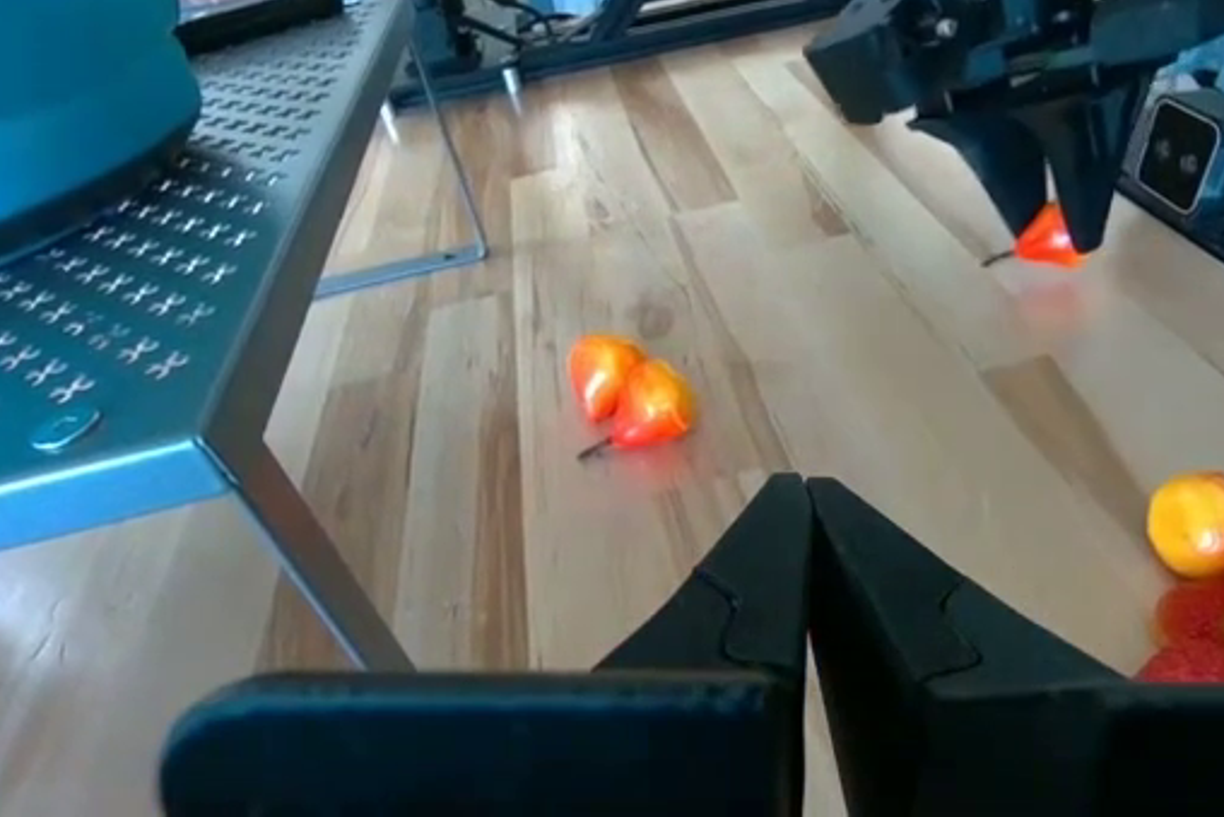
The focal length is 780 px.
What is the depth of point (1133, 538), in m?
0.250
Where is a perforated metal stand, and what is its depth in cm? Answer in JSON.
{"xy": [128, 333], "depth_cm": 14.6}
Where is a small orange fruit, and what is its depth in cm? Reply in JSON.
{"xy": [1210, 516], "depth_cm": 22.2}
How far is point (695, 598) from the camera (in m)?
0.071
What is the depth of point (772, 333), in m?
0.362
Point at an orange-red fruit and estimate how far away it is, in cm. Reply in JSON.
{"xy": [1203, 608], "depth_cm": 21.7}
